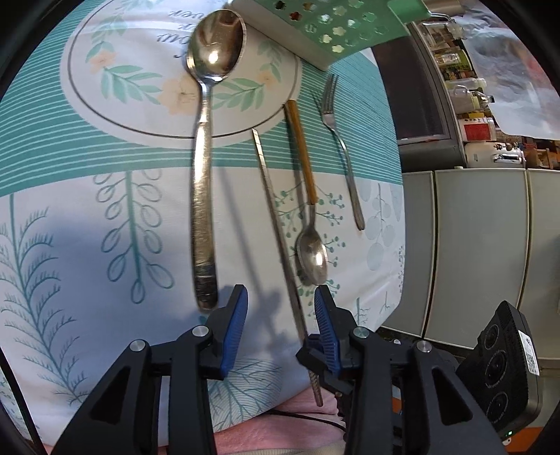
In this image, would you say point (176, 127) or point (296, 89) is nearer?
point (176, 127)

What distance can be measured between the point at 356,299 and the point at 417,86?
68.8 centimetres

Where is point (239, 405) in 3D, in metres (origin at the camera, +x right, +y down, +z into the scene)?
(-0.031, 0.137, 0.135)

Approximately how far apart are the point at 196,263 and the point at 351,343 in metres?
0.090

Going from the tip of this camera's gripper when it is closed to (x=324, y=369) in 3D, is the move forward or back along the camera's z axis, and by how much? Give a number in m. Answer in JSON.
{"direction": "back", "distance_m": 0.019}

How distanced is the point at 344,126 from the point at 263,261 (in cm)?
16.3

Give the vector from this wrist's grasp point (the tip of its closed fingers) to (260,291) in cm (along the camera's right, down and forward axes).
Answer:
(-1.2, 0.2, 1.4)

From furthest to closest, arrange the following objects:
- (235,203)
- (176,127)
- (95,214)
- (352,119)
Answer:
(352,119) > (235,203) > (176,127) > (95,214)

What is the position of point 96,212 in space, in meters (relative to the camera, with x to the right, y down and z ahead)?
(-0.093, -0.013, 0.080)

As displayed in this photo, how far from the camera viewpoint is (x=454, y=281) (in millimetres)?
480

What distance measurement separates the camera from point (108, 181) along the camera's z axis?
0.271 ft

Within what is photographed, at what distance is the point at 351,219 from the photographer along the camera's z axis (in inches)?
8.09

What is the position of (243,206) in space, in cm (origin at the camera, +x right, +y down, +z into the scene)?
(-2.2, -2.0, 13.3)

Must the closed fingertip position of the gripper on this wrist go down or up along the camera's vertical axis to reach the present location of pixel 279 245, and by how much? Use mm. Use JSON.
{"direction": "up", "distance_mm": 29}

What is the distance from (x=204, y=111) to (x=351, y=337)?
144 mm

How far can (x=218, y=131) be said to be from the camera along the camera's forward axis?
0.389 feet

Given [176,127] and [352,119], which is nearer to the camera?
[176,127]

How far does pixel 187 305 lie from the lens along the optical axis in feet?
0.371

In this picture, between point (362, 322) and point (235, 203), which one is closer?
point (235, 203)

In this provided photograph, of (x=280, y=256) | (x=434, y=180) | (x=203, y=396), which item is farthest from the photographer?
(x=434, y=180)

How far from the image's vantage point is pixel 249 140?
132 mm

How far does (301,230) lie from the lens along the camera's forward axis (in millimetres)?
164

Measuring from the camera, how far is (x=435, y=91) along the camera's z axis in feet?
1.312

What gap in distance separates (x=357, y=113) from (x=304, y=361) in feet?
0.846

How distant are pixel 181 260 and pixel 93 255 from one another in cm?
5.2

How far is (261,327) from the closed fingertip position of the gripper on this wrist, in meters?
0.036

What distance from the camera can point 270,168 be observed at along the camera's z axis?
0.474 ft
